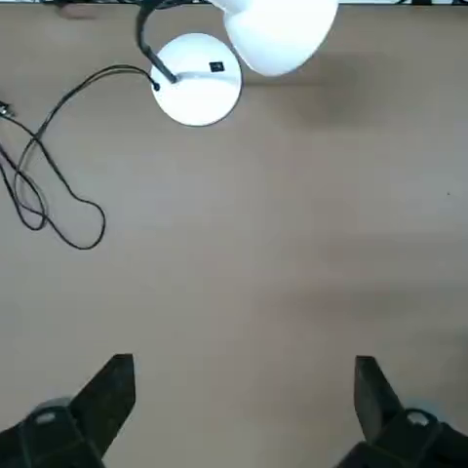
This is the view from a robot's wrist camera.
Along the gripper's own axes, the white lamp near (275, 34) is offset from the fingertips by 1 cm to the right, 20 cm up and 18 cm forward.
